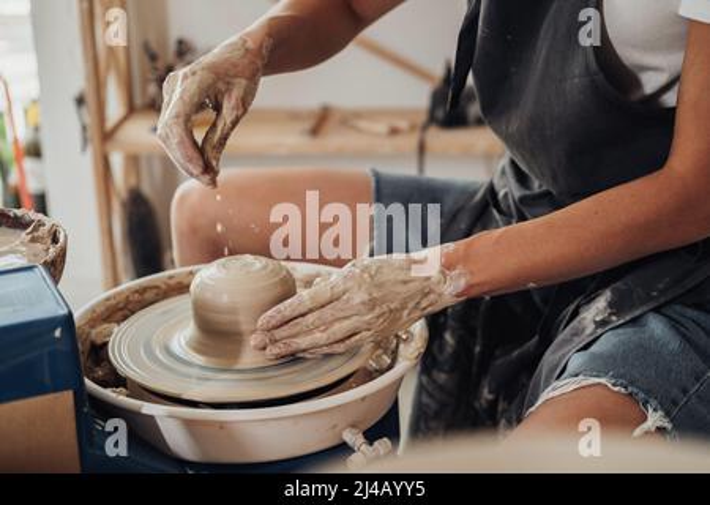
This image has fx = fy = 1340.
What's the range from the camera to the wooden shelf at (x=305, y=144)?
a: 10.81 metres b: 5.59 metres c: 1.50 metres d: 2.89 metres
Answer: d
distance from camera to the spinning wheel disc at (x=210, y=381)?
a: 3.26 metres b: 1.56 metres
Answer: b
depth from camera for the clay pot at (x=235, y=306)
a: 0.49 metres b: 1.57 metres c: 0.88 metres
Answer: b
